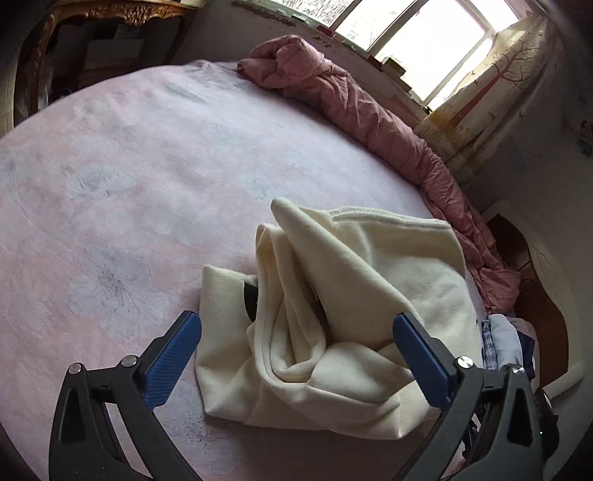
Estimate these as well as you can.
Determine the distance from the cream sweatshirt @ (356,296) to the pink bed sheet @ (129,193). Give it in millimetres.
214 millimetres.
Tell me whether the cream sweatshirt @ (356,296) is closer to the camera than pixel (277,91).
Yes.
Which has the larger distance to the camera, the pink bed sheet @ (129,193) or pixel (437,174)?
Pixel (437,174).
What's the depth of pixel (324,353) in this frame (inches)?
4.7 inches.
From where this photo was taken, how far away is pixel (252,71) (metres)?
0.615 metres.
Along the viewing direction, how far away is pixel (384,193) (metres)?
0.618 metres.
